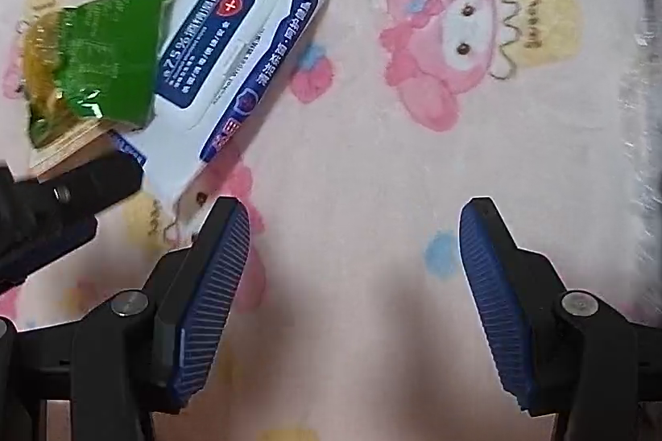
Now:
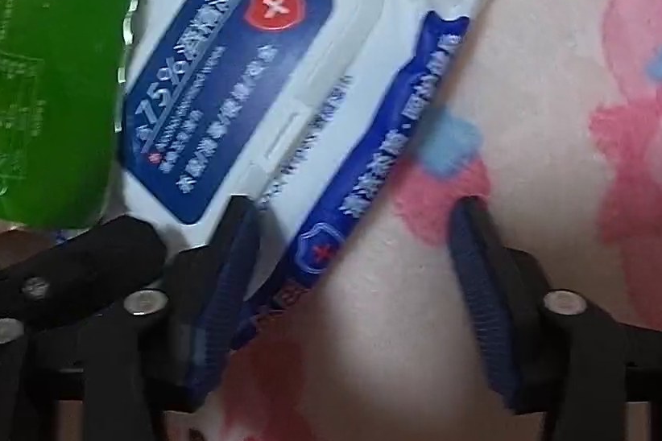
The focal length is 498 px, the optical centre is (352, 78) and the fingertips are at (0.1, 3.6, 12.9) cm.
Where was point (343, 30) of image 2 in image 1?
[260, 10]
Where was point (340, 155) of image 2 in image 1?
[257, 59]
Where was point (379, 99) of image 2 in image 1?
[274, 32]
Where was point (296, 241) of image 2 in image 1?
[235, 99]
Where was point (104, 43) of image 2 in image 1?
[148, 39]
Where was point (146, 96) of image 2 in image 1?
[169, 57]
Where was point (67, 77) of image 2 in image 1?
[129, 54]
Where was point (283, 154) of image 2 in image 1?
[231, 65]
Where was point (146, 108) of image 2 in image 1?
[169, 62]
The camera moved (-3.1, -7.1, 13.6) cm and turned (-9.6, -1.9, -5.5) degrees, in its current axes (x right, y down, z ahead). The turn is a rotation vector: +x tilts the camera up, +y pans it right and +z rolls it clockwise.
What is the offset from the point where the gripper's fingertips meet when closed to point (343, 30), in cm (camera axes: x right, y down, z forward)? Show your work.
In image 1: (260, 10)
Lens distortion: small
Corrected for the turn = (260, 10) rotated by (9.6, 1.9, 5.5) degrees = (285, -85)
Parallax in y = -85 − 30 = -115 px
Pixels from centre = -85 − 78 = -163 px
Depth = (focal length × move down − pixels from centre × move ahead) ÷ parallax = (498 × (-7.1) − (-163) × 13.6) ÷ (-115) = (-3535.8 − (-2216.8)) ÷ (-115) = -1319 ÷ (-115) = 11.5 cm
Right of the camera = (x − centre x) × depth ÷ focal length = (343 − 352) × 11.5 ÷ 498 = -0.2 cm
Down from the camera = (y − centre y) × depth ÷ focal length = (30 − 78) × 11.5 ÷ 498 = -1.1 cm
Offset = (right, down, depth) − fingertips = (-0.2, -1.1, 11.5) − (0.1, 3.6, 12.9) = (-0.3, -4.7, -1.4) cm
If I closed now, would that point be between the fingertips? no
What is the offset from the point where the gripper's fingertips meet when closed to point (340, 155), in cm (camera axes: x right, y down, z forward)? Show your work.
In image 1: (257, 59)
Lens distortion: small
Corrected for the turn = (257, 59) rotated by (9.6, 1.9, 5.5) degrees = (278, -34)
Parallax in y = -34 − 155 = -189 px
Pixels from centre = -34 − 78 = -112 px
Depth = (focal length × move down − pixels from centre × move ahead) ÷ parallax = (498 × (-7.1) − (-112) × 13.6) ÷ (-189) = (-3535.8 − (-1523.2)) ÷ (-189) = -2012.6 ÷ (-189) = 10.6 cm
Right of the camera = (x − centre x) × depth ÷ focal length = (340 − 352) × 10.6 ÷ 498 = -0.3 cm
Down from the camera = (y − centre y) × depth ÷ focal length = (155 − 78) × 10.6 ÷ 498 = 1.6 cm
Offset = (right, down, depth) − fingertips = (-0.3, 1.6, 10.6) − (0.1, 3.6, 12.9) = (-0.4, -2.0, -2.3) cm
If I closed now, would that point be between the fingertips? no
